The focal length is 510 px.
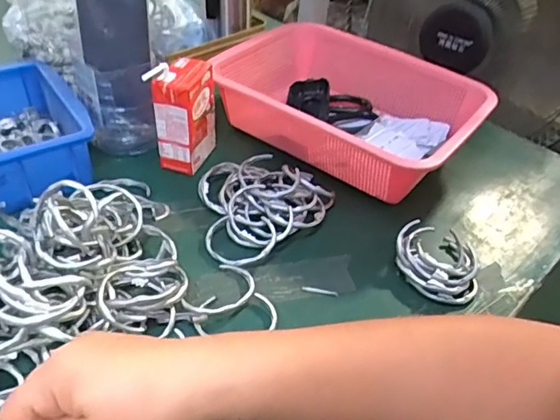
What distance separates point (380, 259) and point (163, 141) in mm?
258

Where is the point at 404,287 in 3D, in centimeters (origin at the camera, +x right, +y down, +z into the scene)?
(11.4, 7.1, 46.4)

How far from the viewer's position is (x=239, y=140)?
632 mm

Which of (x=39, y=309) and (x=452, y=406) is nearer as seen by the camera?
(x=452, y=406)

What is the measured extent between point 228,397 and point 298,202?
0.299 metres

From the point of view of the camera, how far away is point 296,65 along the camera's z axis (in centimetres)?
71.1

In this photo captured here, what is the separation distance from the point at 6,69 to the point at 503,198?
1.876 feet

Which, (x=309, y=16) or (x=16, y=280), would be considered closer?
(x=16, y=280)

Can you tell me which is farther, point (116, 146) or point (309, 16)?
point (309, 16)

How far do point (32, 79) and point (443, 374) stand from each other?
0.546 metres

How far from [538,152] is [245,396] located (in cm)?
54.7

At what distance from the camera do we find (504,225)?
0.526 metres

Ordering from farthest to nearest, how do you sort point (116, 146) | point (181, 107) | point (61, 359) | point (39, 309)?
point (116, 146)
point (181, 107)
point (39, 309)
point (61, 359)

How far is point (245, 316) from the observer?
430 millimetres

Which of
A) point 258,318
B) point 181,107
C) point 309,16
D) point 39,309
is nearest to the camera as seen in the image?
point 39,309

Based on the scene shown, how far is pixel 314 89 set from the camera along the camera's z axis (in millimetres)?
637

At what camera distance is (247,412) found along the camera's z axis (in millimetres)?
247

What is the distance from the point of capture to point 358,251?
49.3 centimetres

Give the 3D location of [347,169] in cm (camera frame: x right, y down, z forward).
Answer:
(7.2, -4.4, 54.8)

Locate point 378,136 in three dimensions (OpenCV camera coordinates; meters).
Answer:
(0.112, -0.084, 0.583)

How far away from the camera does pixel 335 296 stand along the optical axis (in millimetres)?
453

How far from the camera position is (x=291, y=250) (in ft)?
1.610

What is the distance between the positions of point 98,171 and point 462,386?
451 mm
